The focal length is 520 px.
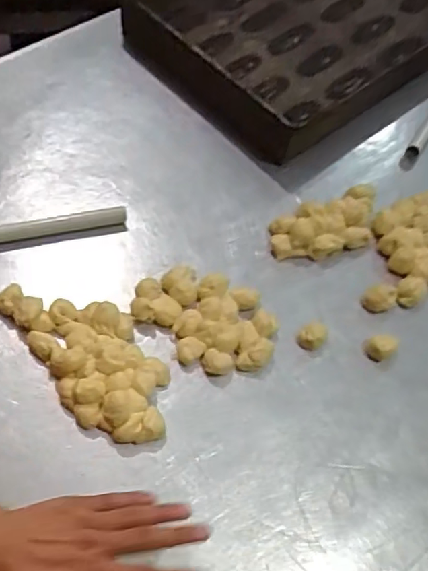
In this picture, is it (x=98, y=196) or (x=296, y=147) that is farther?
(x=296, y=147)

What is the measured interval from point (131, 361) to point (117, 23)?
61.9cm

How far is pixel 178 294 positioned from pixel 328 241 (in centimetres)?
21.1

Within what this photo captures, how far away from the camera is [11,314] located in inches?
23.68

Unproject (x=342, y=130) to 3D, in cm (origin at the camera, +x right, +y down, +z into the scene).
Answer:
(16.7, -20.0, 86.0)

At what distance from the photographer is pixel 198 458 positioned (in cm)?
54.4

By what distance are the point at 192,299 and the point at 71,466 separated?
247 mm

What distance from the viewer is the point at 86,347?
565 mm

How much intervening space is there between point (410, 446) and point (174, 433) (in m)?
0.26

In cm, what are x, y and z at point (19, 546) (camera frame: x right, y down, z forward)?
(-16.1, 21.3, 38.0)

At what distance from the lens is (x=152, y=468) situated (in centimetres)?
52.9

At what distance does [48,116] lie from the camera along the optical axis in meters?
0.80

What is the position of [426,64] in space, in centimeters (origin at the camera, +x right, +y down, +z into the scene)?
(29.4, -30.1, 94.2)

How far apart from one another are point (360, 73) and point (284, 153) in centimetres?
21.8

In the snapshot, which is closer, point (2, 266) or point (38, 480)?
point (38, 480)

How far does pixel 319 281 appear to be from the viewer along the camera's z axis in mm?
710

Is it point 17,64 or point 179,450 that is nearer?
point 179,450

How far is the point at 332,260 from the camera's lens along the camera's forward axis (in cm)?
72.6

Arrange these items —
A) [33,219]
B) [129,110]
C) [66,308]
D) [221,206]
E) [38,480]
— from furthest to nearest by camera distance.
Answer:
[129,110] > [221,206] > [33,219] > [66,308] > [38,480]

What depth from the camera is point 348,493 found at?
549 mm

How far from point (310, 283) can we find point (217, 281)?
12.0cm

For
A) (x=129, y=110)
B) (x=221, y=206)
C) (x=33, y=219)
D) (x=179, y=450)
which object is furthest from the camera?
(x=129, y=110)

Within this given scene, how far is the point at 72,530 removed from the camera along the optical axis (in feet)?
1.33
